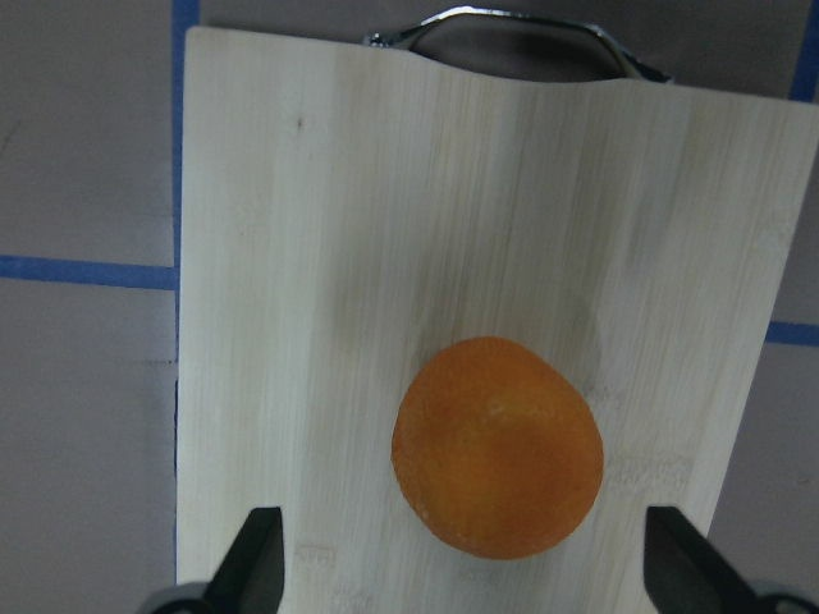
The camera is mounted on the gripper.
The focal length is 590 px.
The true width of the orange at column 495, row 447 is 7.4 cm.
Measured from the camera, the cutting board at column 320, row 256 is 23.7 cm away.
